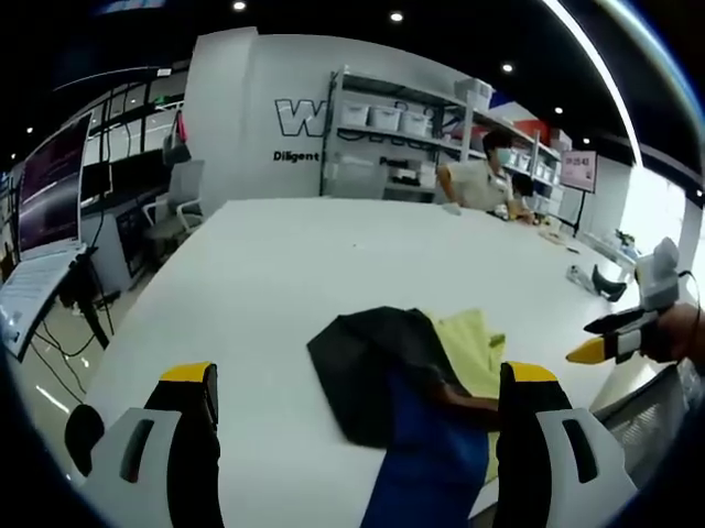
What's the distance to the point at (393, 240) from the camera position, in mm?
663 millimeters.
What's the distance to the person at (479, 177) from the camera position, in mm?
1407 millimeters.
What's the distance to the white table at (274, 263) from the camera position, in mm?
476 millimeters.
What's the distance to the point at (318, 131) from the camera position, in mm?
2379 millimeters.
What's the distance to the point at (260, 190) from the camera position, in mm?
2445 millimeters.
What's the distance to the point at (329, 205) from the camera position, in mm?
988 millimeters.
